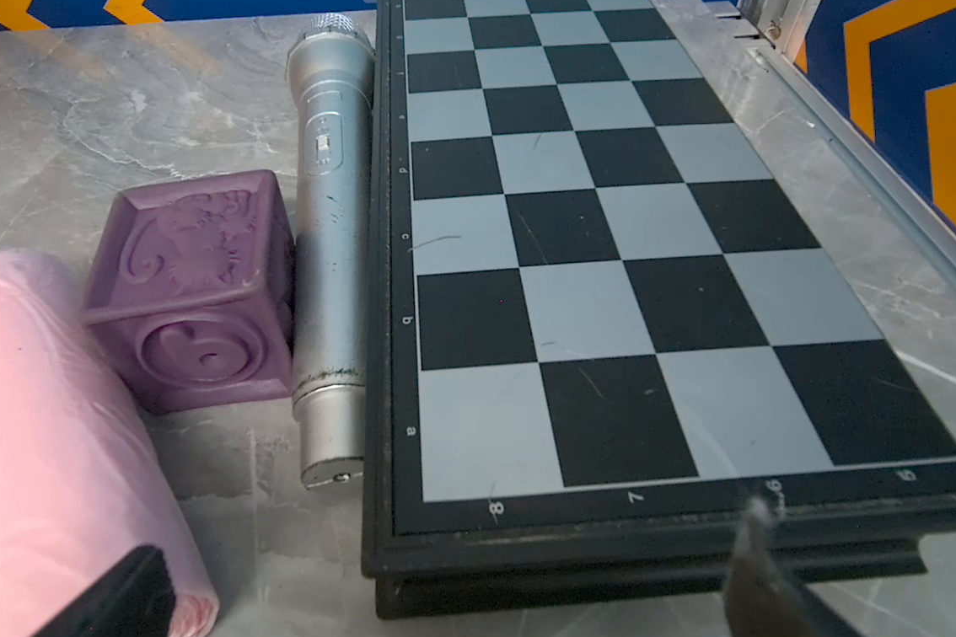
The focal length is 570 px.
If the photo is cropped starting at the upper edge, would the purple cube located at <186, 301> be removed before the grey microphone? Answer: no
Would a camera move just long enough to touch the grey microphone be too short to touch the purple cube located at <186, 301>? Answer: no
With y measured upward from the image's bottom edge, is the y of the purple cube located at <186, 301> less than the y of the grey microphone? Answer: yes
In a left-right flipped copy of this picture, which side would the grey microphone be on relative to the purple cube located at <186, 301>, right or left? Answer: left
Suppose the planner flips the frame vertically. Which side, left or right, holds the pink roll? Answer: left
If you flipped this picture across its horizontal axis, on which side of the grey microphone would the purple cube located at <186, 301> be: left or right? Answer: left
